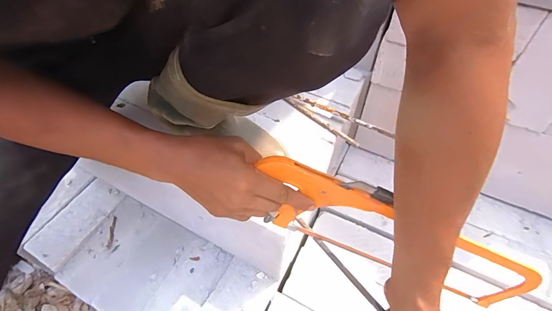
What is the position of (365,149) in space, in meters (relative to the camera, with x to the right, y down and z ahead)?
(0.220, -0.015, 0.784)

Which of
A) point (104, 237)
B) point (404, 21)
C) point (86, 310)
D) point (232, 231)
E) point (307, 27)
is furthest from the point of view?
point (86, 310)

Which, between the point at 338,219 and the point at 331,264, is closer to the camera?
the point at 331,264

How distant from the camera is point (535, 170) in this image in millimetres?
620

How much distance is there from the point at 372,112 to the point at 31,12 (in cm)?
59.8

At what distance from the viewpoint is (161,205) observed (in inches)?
25.29

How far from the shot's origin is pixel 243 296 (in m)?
0.573

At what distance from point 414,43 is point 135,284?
0.618 meters

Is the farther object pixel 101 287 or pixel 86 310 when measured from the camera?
pixel 86 310

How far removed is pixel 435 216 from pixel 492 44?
14.4 centimetres

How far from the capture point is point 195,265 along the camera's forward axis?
0.619 metres

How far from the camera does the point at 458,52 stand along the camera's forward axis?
0.210 m

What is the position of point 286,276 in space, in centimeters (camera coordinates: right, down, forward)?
(1.9, 22.6, 60.1)

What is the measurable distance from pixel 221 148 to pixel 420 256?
216mm

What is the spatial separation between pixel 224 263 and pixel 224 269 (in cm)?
1.3

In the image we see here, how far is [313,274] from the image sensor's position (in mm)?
609

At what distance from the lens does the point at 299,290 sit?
1.942ft

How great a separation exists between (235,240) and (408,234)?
0.368m

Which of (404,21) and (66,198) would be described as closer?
(404,21)

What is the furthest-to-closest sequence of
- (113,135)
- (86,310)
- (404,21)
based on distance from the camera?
(86,310), (113,135), (404,21)

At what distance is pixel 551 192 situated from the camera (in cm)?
63.8

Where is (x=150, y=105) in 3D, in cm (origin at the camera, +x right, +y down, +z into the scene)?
(-18.2, -7.2, 44.4)

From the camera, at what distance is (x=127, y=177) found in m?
0.683
